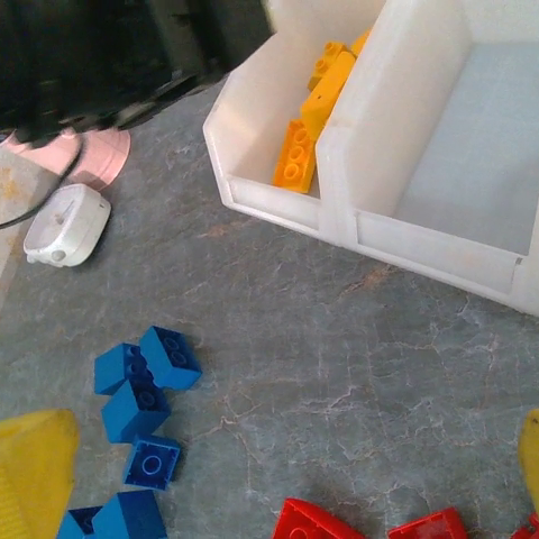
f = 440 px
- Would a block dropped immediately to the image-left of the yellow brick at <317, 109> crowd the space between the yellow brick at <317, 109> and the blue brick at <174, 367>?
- yes
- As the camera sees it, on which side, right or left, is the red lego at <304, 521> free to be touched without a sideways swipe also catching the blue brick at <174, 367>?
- right
